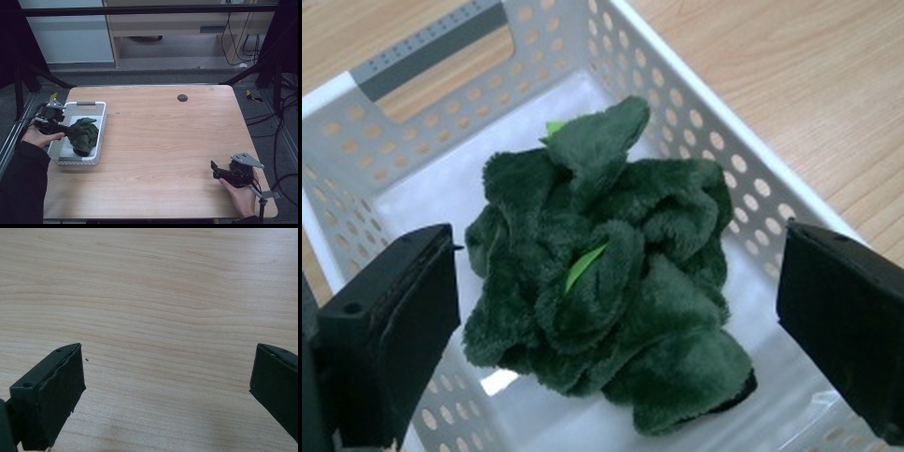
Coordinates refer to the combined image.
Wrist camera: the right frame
Input: For this image, determine the depth of the white perforated basket at (325, 110). Answer in a sentence.
Output: I'd estimate 7.6 in.
Input: The grey handle at (431, 45): more than 6 in from the lens or not?
Output: Yes
Input: Can you measure the white perforated basket at (325, 110) to the grey handle at (431, 45)? Tell me briefly.
Output: Best guess: 2.3 in.
